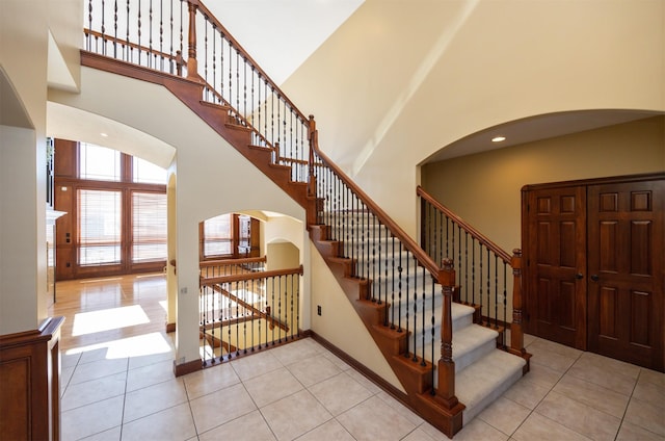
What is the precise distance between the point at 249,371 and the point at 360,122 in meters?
4.04

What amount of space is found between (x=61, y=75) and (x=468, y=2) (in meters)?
4.12

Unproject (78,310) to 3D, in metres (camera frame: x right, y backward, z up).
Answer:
(-4.59, -4.64, -1.62)

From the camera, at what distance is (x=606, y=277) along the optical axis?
9.91 feet

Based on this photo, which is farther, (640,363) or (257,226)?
(257,226)

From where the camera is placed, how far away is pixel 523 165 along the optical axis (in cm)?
381

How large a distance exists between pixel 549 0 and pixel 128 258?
1052cm

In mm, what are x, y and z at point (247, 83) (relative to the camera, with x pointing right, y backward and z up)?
(-2436, -7391, 3930)

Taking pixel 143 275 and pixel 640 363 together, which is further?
pixel 143 275

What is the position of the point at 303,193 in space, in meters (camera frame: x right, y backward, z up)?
(-0.40, -3.62, 0.37)

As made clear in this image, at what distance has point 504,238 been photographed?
4.05 m

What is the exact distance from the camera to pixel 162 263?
846cm

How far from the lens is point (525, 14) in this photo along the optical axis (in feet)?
8.55

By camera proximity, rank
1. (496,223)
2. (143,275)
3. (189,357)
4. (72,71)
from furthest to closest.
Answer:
1. (143,275)
2. (496,223)
3. (189,357)
4. (72,71)

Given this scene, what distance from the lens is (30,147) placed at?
1405 millimetres

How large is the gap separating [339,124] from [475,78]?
8.25ft

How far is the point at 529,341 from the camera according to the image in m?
3.43

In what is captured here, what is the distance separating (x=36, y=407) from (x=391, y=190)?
3954 millimetres

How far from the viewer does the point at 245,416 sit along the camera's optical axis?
211 centimetres

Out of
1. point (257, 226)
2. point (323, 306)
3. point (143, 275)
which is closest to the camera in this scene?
point (323, 306)

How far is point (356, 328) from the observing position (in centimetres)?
278

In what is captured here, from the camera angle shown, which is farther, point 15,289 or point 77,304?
point 77,304

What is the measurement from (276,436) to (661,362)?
3.94 metres
